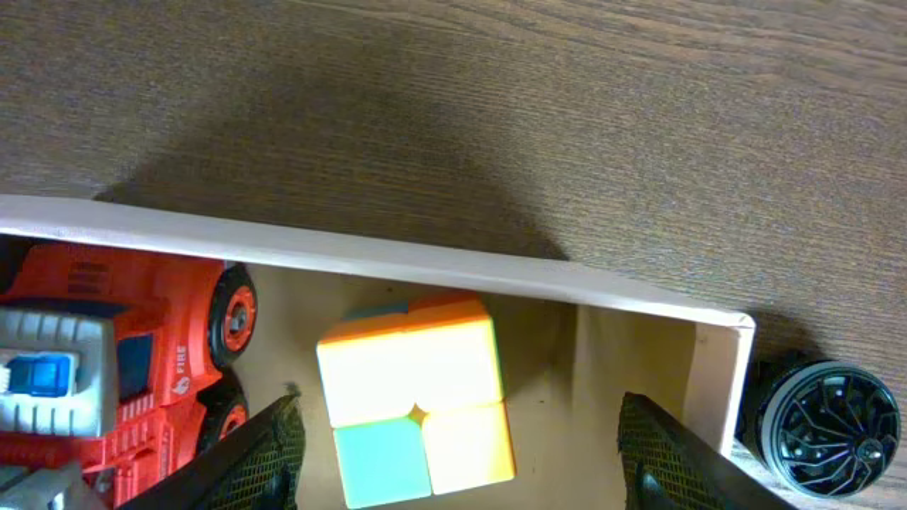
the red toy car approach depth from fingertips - 3.4 centimetres.
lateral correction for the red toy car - Left.
